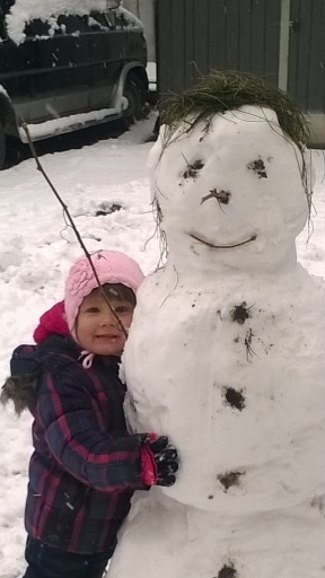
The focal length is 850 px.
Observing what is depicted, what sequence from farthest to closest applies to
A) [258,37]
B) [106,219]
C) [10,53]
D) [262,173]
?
[258,37]
[10,53]
[106,219]
[262,173]

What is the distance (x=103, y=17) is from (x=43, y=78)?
186cm

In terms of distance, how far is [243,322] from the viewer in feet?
6.56

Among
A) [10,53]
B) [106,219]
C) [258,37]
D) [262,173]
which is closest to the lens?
[262,173]

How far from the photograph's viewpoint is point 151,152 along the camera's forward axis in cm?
219

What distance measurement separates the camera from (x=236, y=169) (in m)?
1.94

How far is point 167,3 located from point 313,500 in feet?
30.6

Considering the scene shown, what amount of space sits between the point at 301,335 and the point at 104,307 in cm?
56

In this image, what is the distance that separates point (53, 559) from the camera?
2.42m

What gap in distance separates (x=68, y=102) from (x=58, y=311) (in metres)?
7.77

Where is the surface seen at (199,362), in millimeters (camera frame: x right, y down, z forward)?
(85, 173, 1978)

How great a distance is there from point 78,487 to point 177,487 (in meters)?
0.38

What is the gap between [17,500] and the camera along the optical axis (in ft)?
12.3

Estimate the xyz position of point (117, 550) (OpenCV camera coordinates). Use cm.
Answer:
(-12, 73, 231)

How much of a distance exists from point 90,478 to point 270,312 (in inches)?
24.2

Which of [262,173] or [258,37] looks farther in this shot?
[258,37]

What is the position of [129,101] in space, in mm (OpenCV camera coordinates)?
(-438, -2404, 11315)

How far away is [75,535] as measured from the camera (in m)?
2.34

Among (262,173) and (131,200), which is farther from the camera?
(131,200)

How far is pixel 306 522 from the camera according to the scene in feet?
7.27

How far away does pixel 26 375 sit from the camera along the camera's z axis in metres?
2.32

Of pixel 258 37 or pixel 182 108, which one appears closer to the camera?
pixel 182 108

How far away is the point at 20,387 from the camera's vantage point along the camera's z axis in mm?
2320
